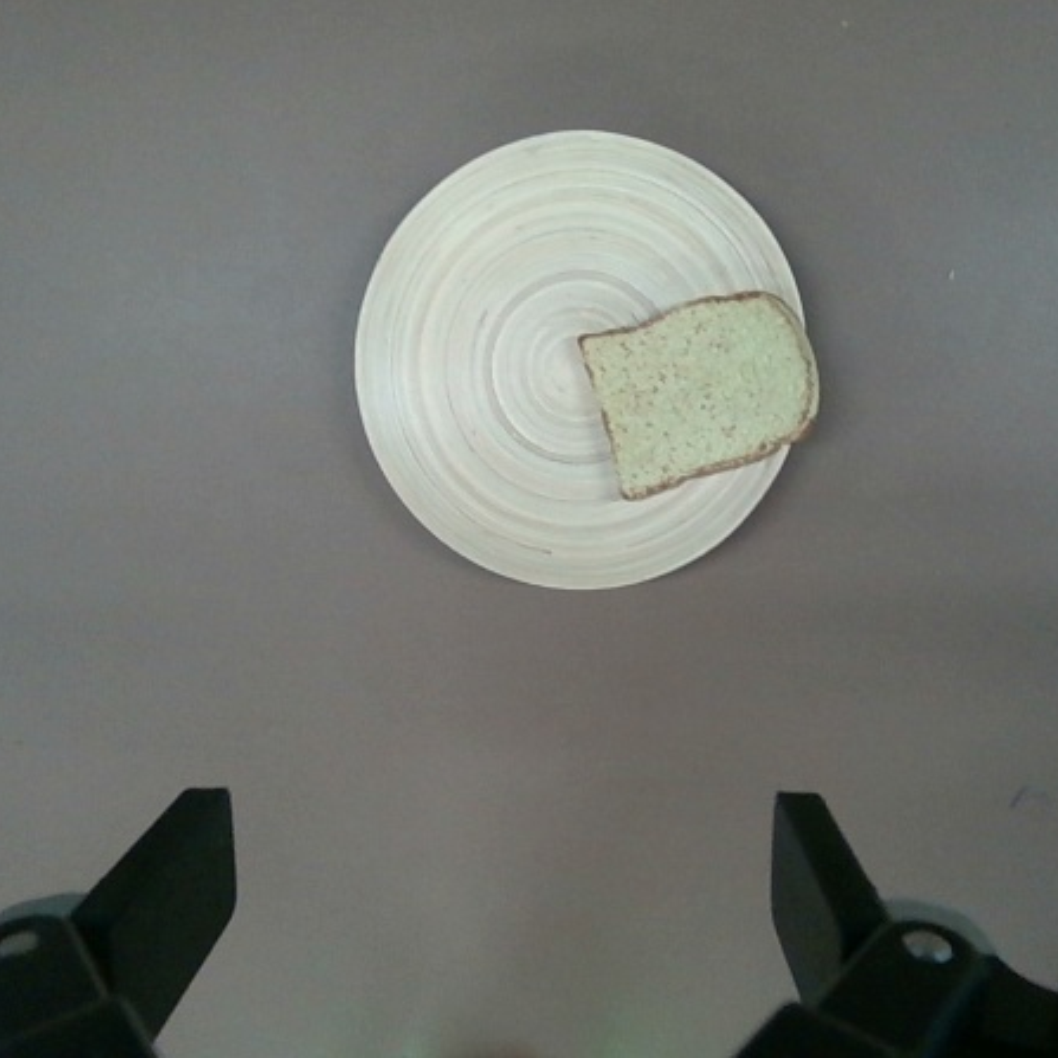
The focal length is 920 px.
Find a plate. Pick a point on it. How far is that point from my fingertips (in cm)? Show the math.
Where the fingertips would meet: at (503, 847), depth: about 16.4 cm
Plate: at (566, 235), depth: about 62.0 cm
Forward = object depth - fingertip depth = 62.0 - 16.4 = 45.6 cm
Right of the fingertips: about 1.4 cm
Down from the fingertips: about -24.1 cm
Total distance = sqrt(forward^2 + right^2 + down^2) = sqrt(45.6^2 + 1.4^2 + (-24.1)^2) = 51.6 cm
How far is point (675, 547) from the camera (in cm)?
63.2
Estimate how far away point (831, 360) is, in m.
0.636
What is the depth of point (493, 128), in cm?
63.4
